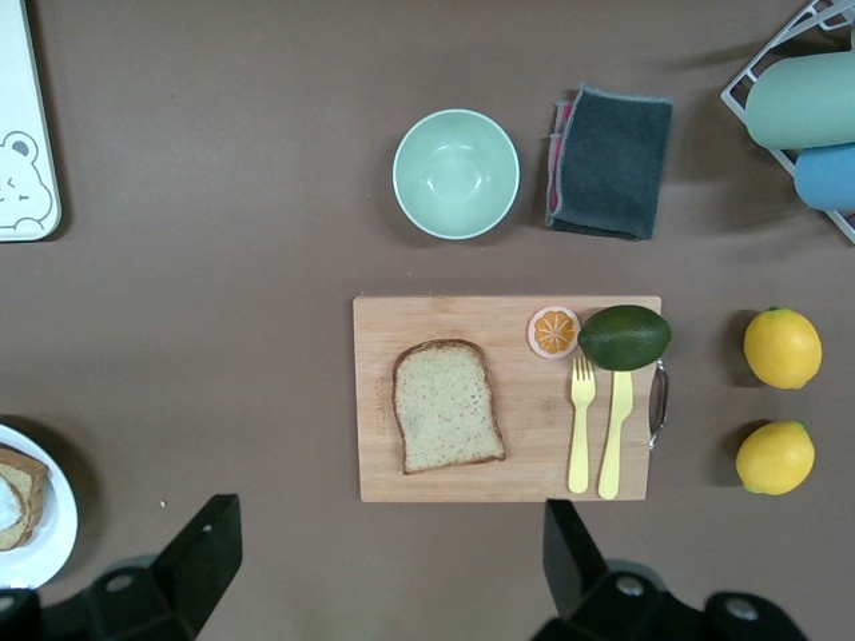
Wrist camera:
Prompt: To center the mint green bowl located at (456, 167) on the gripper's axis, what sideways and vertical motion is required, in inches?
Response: Right 1.6 inches, up 6.9 inches.

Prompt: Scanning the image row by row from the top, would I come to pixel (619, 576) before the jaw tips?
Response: No.

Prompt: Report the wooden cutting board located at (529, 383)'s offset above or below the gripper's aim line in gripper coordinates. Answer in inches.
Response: Down 2.1 inches.

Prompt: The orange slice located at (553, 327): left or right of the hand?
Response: Right.

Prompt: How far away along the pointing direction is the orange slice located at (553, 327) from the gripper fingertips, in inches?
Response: 15.3 inches.

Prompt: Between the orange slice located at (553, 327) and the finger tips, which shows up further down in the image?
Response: The finger tips.

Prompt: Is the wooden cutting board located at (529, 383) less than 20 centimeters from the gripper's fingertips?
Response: No.

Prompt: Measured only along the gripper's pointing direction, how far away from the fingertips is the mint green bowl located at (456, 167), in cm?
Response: 38.4 centimeters.

